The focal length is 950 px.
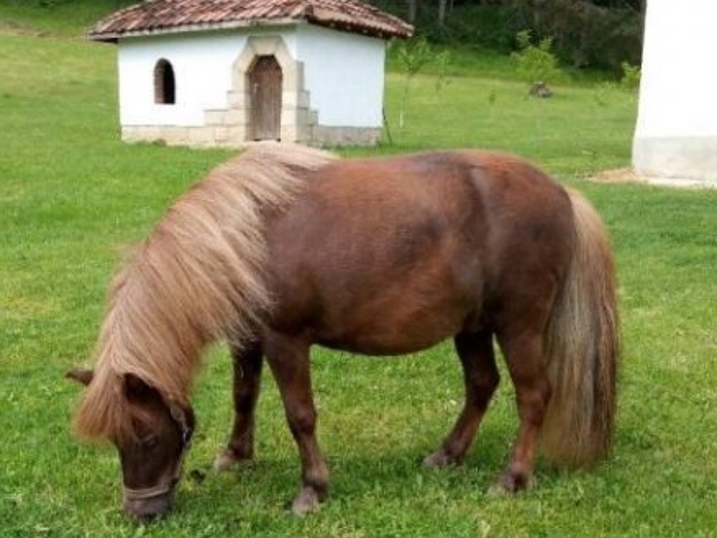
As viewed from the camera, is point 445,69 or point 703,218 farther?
point 445,69

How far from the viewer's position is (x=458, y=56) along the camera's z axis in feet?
141

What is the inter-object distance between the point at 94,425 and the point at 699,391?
12.1 ft

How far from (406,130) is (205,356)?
20.2 metres

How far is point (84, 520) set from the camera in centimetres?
390

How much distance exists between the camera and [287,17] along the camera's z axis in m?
19.2

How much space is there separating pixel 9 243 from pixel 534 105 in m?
22.9

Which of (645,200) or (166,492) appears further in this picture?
(645,200)

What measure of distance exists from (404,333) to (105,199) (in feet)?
30.6

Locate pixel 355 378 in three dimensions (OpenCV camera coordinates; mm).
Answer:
(-24, 696, 6037)

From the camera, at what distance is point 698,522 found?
401 centimetres

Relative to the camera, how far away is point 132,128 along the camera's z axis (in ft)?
69.3

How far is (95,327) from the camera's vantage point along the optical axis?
23.4 feet

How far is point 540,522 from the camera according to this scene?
395 centimetres

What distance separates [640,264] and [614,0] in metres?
43.7

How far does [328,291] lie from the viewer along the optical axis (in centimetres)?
401

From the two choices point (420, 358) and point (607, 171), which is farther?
point (607, 171)

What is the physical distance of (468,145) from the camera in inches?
768

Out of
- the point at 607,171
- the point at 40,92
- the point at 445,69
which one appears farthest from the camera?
the point at 445,69

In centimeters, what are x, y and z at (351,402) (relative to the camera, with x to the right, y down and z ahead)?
(-4, 79, 560)

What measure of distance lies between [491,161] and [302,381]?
130cm

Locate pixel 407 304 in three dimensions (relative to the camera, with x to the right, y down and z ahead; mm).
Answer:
(206, 153, 4088)

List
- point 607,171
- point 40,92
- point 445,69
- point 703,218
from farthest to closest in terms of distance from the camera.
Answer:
point 445,69, point 40,92, point 607,171, point 703,218
